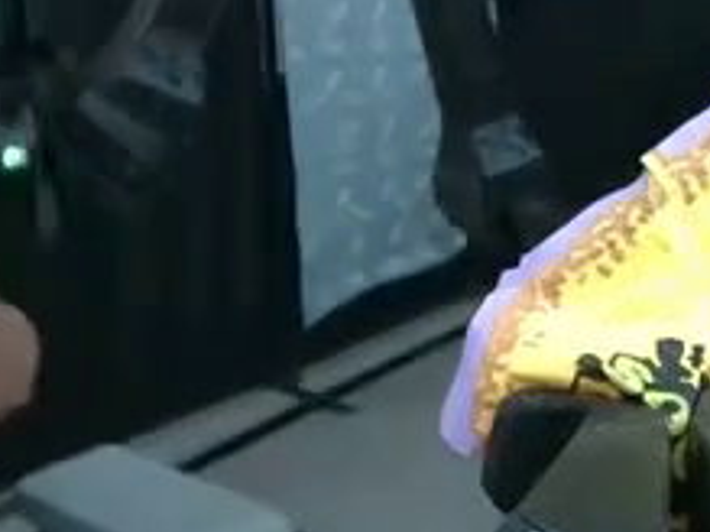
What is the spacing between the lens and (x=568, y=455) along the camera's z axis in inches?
3.30

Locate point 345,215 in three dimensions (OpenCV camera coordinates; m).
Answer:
(-0.018, -0.158, 3.401)

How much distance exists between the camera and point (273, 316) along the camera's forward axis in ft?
10.719

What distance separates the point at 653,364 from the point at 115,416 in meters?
2.980

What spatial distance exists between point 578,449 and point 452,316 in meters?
3.572

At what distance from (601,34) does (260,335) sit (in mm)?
1360

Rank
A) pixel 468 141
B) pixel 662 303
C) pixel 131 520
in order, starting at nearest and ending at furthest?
pixel 662 303 → pixel 468 141 → pixel 131 520

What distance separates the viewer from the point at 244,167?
3.164 meters

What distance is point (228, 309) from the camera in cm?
316.8

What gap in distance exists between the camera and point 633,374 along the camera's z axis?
3.89 inches

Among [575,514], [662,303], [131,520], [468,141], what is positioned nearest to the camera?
[575,514]

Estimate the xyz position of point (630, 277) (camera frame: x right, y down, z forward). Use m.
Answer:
(0.027, 0.001, 0.103)

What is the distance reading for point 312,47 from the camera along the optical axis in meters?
3.253

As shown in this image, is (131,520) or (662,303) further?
(131,520)

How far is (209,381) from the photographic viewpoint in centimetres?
315.1

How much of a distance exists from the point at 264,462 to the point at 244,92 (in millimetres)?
1059

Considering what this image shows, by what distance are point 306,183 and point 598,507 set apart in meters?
3.240

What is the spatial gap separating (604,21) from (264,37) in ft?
3.291

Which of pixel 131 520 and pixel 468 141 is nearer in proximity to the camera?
pixel 468 141

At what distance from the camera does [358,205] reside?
3.421 m

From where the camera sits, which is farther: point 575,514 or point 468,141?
point 468,141

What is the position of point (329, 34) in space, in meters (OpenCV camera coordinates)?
(-0.066, -0.699, 3.277)

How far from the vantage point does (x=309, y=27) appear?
10.618 ft
